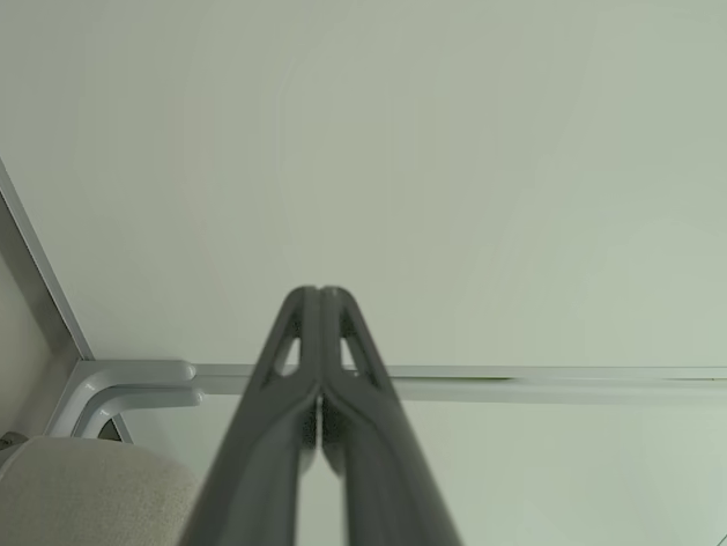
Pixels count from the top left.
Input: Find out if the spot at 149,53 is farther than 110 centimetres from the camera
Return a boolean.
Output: False
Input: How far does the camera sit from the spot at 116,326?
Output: About 81.0 centimetres
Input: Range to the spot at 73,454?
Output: About 66.3 centimetres
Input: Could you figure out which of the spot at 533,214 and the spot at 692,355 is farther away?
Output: The spot at 692,355
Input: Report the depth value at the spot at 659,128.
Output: About 66.6 centimetres
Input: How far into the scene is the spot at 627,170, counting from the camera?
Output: About 69.4 centimetres
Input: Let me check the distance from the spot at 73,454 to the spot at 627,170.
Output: About 75.1 centimetres
